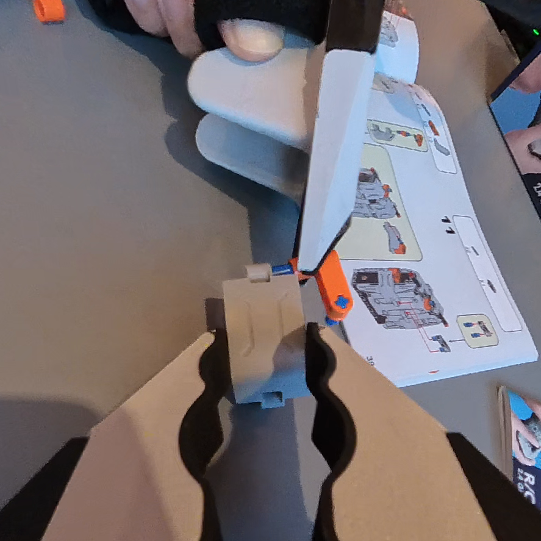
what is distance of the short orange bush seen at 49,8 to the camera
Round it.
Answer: Approx. 21 cm.
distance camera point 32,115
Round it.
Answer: Approx. 18 cm.
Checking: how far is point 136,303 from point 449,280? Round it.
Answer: Approx. 16 cm.
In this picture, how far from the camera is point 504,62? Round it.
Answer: Approx. 44 cm.
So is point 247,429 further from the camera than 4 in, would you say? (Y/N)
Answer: Y.
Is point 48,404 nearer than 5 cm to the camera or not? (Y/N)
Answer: N.
